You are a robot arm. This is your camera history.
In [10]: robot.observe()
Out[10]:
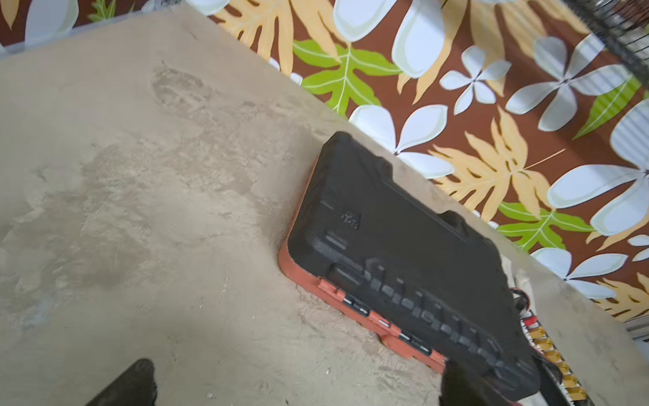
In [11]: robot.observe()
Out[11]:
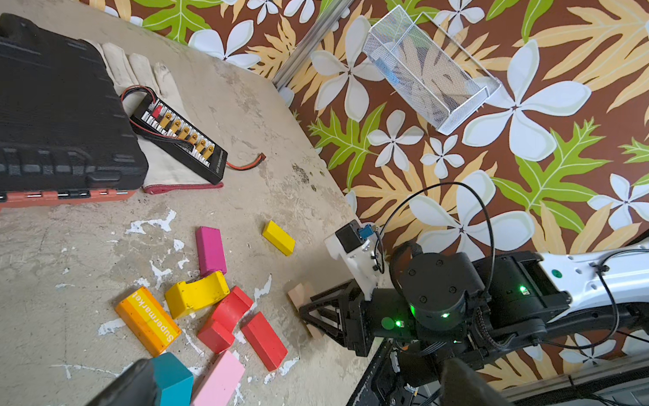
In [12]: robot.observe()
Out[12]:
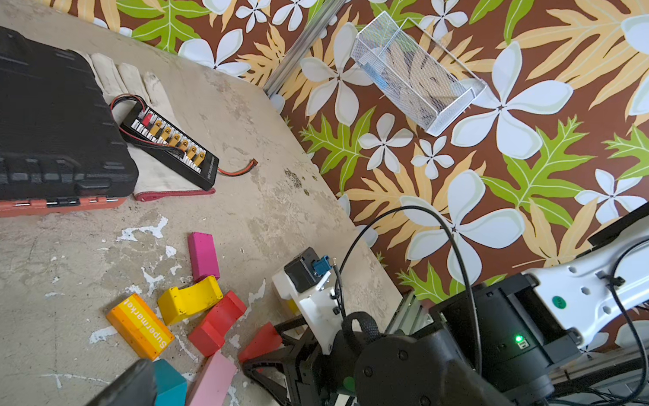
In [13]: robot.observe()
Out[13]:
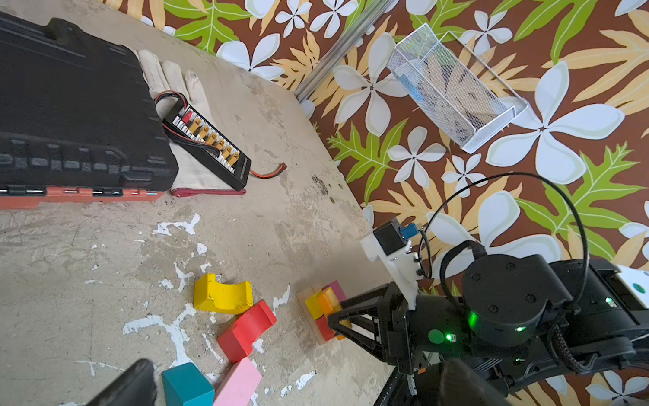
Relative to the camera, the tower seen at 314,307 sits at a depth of 0.407m.
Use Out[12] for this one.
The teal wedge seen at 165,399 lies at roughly 0.224m from the camera.
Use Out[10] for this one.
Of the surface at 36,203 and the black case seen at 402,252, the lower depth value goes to the surface at 36,203.
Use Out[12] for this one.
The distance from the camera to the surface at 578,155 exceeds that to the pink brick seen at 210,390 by 0.376m.
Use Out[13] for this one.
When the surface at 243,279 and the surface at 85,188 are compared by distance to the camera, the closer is the surface at 85,188.
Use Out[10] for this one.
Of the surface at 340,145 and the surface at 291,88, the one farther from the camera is the surface at 291,88.
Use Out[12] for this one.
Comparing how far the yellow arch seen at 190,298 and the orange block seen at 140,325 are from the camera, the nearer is the orange block.
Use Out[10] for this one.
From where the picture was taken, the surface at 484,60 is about 0.488m away.
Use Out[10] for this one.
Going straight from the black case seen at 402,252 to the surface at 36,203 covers 0.281m.
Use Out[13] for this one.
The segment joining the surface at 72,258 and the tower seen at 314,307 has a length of 0.284m.
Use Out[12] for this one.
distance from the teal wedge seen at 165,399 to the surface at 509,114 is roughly 0.787m
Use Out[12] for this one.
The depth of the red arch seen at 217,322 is 0.314m.
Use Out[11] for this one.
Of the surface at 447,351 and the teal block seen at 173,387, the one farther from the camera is the surface at 447,351.
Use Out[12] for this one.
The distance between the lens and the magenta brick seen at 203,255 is 0.350m.
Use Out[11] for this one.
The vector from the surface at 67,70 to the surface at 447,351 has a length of 0.602m.
